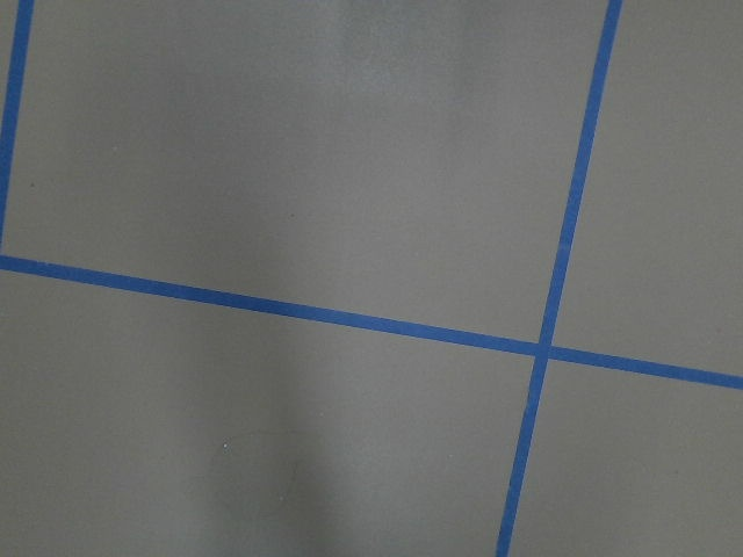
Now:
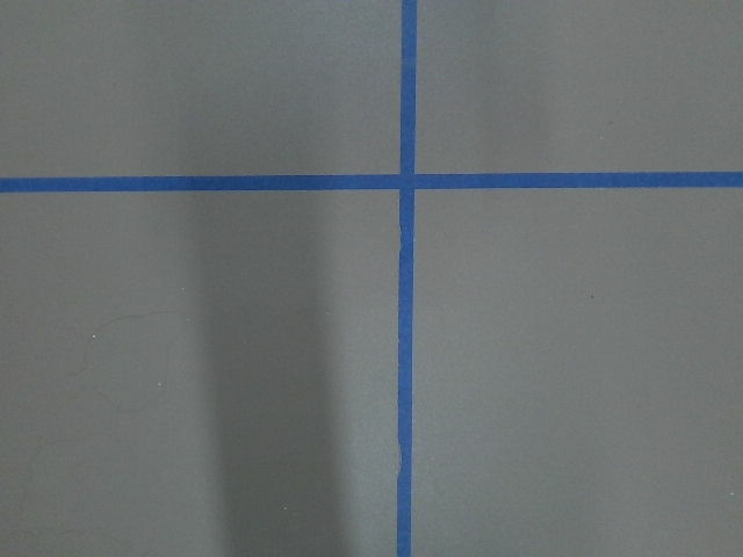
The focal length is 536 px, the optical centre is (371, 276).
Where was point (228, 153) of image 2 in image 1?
[388, 299]
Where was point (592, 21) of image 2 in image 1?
[721, 245]
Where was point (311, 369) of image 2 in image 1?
[425, 503]
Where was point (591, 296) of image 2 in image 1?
[675, 472]
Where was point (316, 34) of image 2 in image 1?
[489, 209]
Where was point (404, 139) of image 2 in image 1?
[547, 315]
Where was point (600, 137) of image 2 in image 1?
[708, 341]
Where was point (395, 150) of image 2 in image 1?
[538, 322]
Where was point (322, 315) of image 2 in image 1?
[445, 456]
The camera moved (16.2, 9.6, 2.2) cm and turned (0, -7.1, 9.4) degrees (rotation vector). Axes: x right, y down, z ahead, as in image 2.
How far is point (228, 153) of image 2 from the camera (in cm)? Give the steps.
Match in image 1: (388, 299)
Lens distortion: small
Corrected for the turn = (388, 299) rotated by (0, 7.1, -9.4) degrees = (458, 291)
Disparity in x = 458 - 228 = 230 px
Pixels from centre = 458 - 371 = 87 px
Depth = (focal length * move right - pixels from centre * move ahead) / disparity = (536 * 16.2 - 87 * 2.2) / 230 = (8683.2 - 191.4) / 230 = 8491.8 / 230 = 36.9 cm
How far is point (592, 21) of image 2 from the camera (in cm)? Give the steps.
Match in image 1: (721, 245)
Lens distortion: small
Corrected for the turn = (721, 245) rotated by (0, 7.1, -9.4) degrees = (813, 174)
Disparity in x = 813 - 592 = 221 px
Pixels from centre = 813 - 371 = 442 px
Depth = (focal length * move right - pixels from centre * move ahead) / disparity = (536 * 16.2 - 442 * 2.2) / 221 = (8683.2 - 972.4) / 221 = 7710.8 / 221 = 34.9 cm
